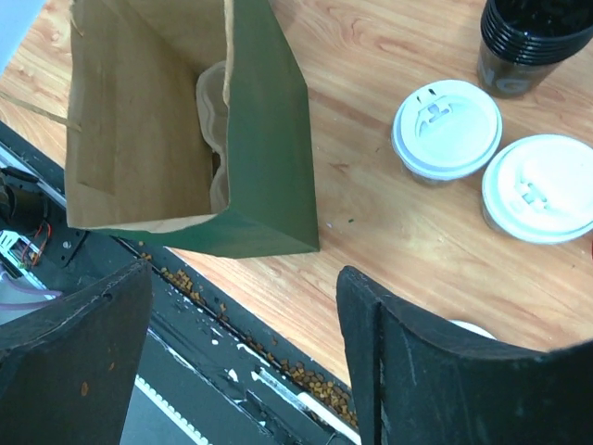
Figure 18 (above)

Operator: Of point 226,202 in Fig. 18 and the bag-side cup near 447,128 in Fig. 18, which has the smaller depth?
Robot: the bag-side cup near 447,128 in Fig. 18
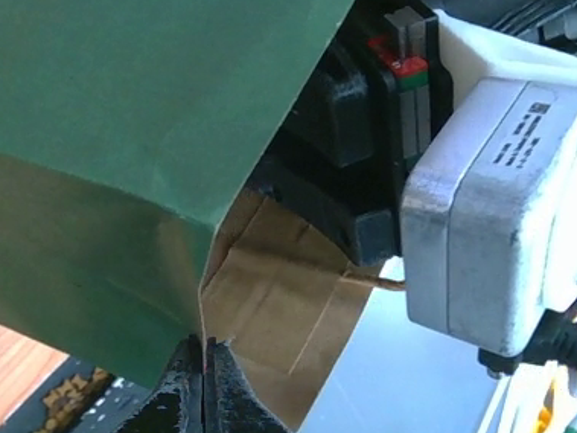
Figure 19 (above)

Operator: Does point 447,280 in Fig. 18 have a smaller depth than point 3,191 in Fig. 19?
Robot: no
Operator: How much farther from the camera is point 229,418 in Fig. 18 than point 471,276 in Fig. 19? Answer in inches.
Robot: 12.9 inches
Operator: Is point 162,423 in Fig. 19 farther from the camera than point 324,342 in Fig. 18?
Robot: no
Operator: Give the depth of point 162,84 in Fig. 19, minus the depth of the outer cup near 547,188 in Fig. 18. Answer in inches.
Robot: -8.4 inches
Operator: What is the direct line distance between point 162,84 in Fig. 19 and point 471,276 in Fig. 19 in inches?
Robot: 2.7 inches
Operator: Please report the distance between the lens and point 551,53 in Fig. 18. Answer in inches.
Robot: 13.4 inches
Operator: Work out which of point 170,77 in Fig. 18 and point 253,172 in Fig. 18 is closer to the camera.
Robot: point 253,172 in Fig. 18
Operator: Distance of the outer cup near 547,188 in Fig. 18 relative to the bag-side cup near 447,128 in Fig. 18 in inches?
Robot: 3.6 inches
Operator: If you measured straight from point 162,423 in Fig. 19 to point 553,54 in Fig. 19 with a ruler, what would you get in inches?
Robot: 4.4 inches
